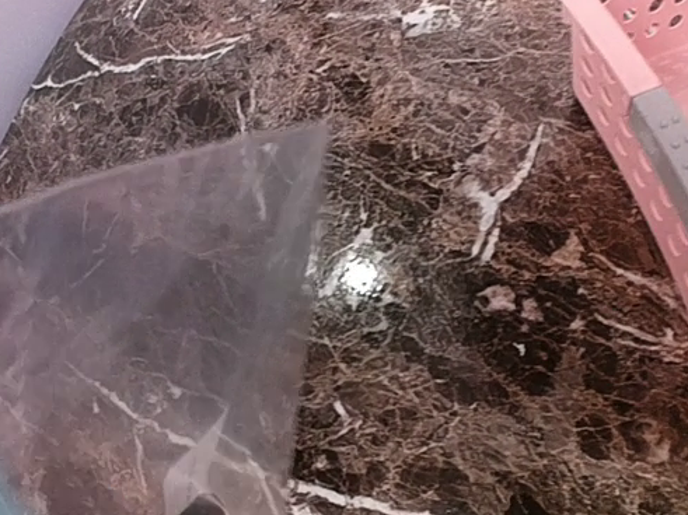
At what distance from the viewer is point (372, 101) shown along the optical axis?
0.237 meters

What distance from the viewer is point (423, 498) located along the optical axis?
17.9cm

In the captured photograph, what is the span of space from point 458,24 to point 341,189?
0.363 ft

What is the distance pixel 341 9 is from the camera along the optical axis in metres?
0.264

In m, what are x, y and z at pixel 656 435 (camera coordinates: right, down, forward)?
(0.122, 0.069, 0.150)

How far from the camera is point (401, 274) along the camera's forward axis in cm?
20.8

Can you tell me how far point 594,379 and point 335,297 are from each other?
11.8 cm

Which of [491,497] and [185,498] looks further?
[185,498]

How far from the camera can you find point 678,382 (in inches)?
5.99

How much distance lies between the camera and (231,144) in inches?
10.45

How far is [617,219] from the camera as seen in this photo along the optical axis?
0.584 feet

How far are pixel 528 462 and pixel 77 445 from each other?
246mm

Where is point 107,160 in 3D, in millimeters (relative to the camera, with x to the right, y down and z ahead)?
(-169, -70, 311)

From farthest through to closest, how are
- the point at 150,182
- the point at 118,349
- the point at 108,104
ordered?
the point at 108,104, the point at 150,182, the point at 118,349

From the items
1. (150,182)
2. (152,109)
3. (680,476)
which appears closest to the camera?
(680,476)

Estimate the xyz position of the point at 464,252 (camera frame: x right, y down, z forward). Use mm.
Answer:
(51, -2, 200)

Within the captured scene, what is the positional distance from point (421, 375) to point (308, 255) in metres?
0.078

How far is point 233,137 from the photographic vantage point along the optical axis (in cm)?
26.6

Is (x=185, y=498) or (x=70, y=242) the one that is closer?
(x=185, y=498)

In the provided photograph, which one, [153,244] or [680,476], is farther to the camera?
[153,244]

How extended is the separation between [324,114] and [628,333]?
0.594ft

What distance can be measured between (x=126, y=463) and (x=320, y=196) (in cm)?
17.7

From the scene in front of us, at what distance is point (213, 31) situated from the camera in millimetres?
303
